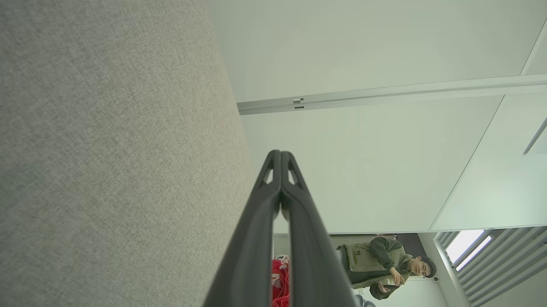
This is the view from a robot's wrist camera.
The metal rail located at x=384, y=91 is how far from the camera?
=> 68.1 centimeters
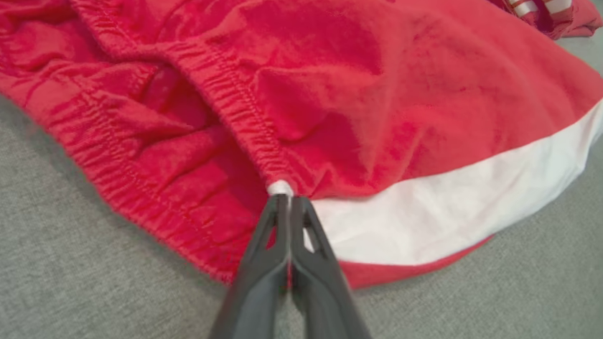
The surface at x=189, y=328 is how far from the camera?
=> 9.9 centimeters
